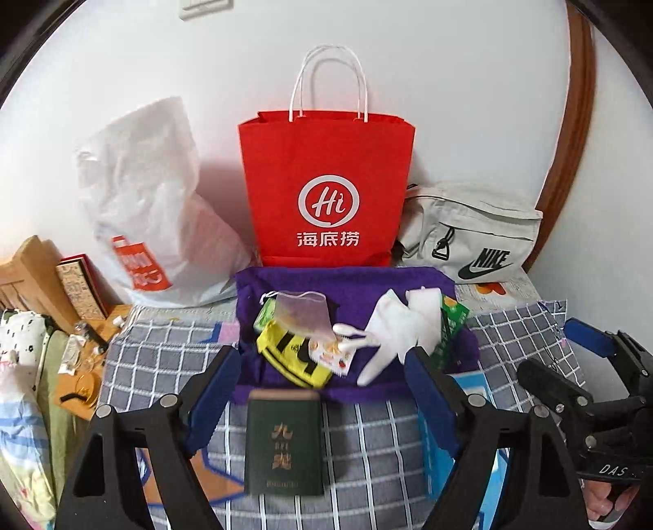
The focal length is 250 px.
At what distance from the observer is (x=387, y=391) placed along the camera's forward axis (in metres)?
0.281

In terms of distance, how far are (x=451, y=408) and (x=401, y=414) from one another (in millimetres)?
264

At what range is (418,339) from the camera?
32.4 centimetres

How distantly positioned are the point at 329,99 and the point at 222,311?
393 millimetres

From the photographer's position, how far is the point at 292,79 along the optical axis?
0.295 metres

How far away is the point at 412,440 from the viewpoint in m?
0.261

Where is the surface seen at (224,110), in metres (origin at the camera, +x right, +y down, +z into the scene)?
(-0.160, -0.283, 0.317)

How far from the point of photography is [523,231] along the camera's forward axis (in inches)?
15.30

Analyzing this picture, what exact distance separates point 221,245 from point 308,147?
0.187m

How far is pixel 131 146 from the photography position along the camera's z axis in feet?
0.572

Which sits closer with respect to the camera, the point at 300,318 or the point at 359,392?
the point at 359,392

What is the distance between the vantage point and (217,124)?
0.332 metres

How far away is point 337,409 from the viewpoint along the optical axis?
294 mm

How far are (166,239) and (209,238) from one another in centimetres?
7.2

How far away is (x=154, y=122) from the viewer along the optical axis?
17.5 centimetres

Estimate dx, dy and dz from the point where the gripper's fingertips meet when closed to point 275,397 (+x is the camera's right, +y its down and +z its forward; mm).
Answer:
(-50, 88, 115)

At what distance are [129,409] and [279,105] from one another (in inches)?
20.68

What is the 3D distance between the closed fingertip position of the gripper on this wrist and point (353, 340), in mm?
210

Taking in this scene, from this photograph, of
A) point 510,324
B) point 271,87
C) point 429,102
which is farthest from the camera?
point 510,324

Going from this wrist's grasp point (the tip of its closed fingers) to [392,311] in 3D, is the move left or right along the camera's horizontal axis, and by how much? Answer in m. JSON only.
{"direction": "right", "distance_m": 0.100}

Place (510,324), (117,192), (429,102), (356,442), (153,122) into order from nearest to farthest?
1. (153,122)
2. (117,192)
3. (356,442)
4. (429,102)
5. (510,324)

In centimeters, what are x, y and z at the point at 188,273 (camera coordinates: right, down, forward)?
(-18.5, -1.4, 31.1)

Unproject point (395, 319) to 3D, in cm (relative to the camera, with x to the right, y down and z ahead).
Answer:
(10.3, 5.0, 34.1)

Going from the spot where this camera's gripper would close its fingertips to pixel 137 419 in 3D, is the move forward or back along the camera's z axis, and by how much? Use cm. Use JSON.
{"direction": "back", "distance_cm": 7.5}

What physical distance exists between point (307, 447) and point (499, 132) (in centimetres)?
63.0

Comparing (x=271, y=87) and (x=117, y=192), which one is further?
(x=271, y=87)
